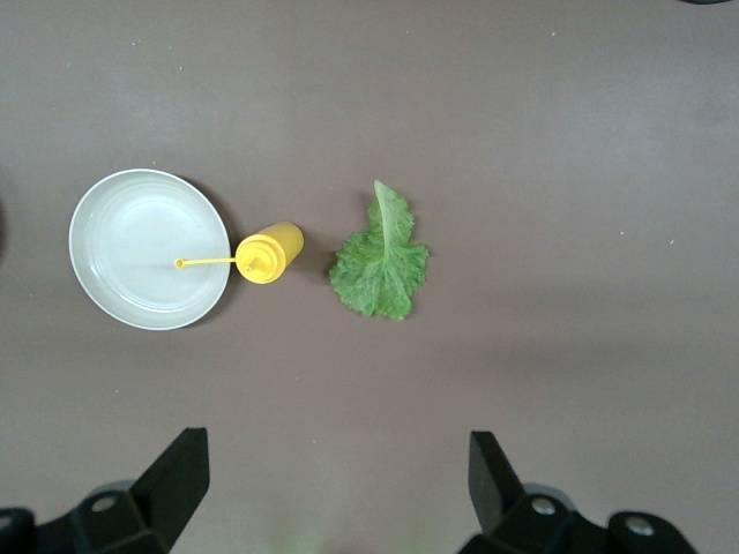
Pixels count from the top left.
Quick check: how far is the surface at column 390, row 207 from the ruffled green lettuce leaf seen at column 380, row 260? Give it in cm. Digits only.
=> 6.6
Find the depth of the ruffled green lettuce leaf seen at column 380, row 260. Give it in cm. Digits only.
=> 54.4
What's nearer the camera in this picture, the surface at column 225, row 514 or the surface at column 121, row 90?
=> surface at column 121, row 90
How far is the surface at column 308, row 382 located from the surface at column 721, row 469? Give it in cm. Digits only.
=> 58.6
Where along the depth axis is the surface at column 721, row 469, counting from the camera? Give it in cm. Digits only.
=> 61.9
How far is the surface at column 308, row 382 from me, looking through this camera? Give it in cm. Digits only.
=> 60.0
